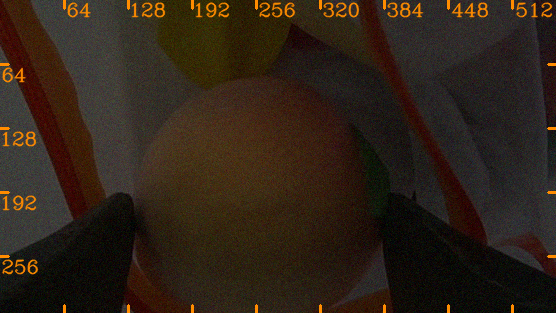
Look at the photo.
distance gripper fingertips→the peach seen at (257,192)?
Approximately 2.4 cm.
